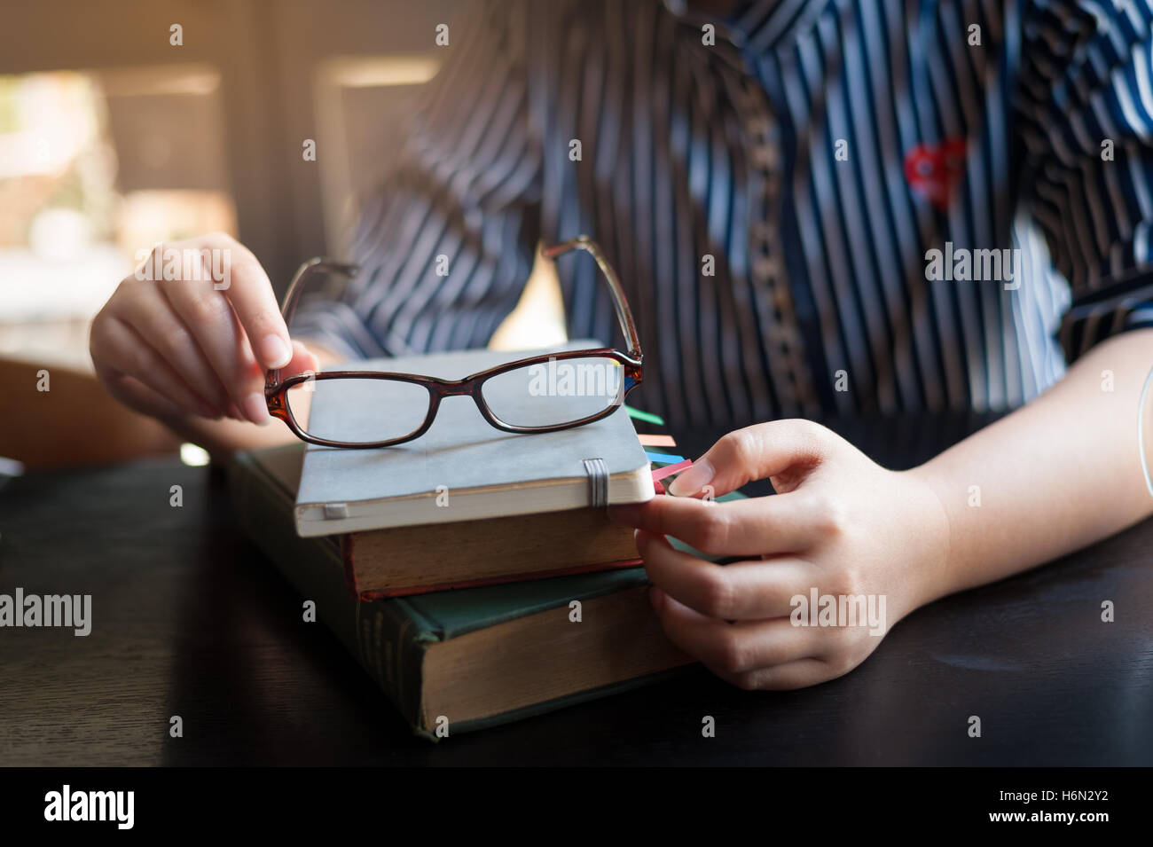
1. Give me the width of the stack of book at (468, 559), please. I need it in centimeters. Leave out the unit.
16.2
2. Distance of the gray notebook at (461, 451) relative to the brown eyeglass frame at (458, 384) (centimeters)? Leave out the unit.
3.0
3. How long is it, the eyeglasses at (489, 388) (centimeters)? Leave out the unit.
14.4
4. Okay, and how long is the brown eyeglass frame at (458, 384) (centimeters)? Leave out the unit.
13.7
5. Can you see whether the stack of book at (468, 559) or the eyeglasses at (489, 388) is farther from the camera?
eyeglasses
